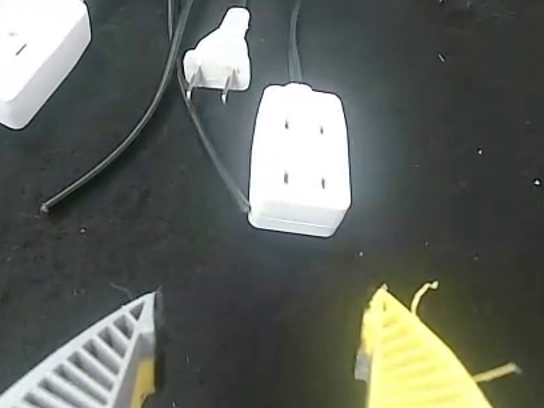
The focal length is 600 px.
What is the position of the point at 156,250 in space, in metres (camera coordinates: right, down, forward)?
(-0.037, 0.015, 0.194)

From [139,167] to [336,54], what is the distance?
0.321 ft

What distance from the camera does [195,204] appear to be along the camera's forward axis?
0.672ft

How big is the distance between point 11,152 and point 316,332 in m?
0.118

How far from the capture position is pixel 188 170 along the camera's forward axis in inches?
8.31

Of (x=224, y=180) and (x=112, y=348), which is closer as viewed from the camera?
(x=112, y=348)

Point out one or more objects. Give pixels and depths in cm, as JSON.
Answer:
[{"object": "socket block", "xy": [299, 159], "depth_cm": 19.8}]

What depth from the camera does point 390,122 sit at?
0.240 metres

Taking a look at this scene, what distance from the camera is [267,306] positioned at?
0.629 feet

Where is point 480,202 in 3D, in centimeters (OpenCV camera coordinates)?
(7.5, -0.1, 22.8)

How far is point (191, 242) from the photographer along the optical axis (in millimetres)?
198

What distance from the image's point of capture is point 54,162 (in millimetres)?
202

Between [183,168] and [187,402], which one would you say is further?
[183,168]

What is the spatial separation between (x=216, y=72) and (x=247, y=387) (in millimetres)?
113

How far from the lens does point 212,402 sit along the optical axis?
17.4cm

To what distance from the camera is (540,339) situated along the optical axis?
0.671 feet

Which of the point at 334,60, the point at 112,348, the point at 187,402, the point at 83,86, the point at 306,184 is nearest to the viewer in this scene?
the point at 112,348

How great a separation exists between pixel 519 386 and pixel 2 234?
6.65 inches
